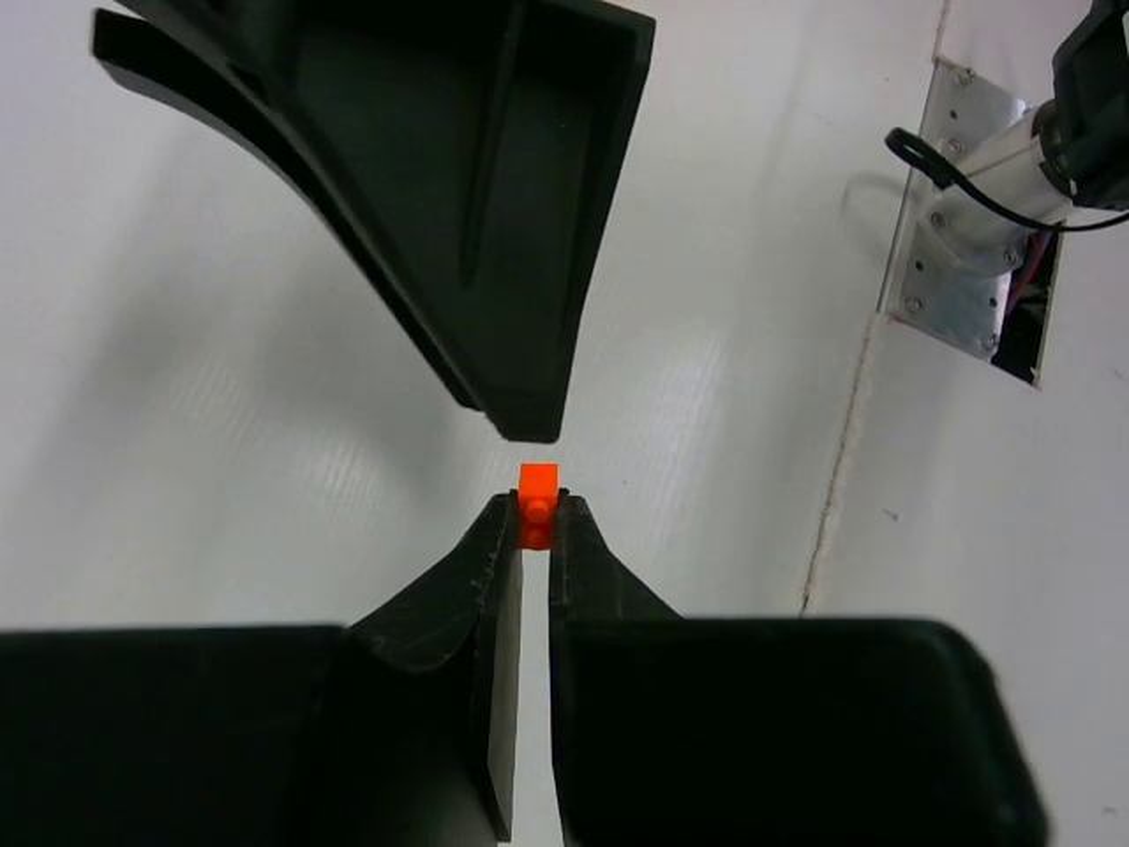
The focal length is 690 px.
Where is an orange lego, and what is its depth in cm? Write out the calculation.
Position in the image: (538, 489)
Edges: (538, 464), (538, 549)
Size in the image = 549 − 464 = 85 px
Physical size ≈ 1.7 cm
Depth = focal length × physical size / size in the image = 690 × 1.7 / 85 = 13.8 cm
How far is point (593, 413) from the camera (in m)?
0.380
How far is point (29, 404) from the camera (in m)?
0.310
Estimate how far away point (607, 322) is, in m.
0.391
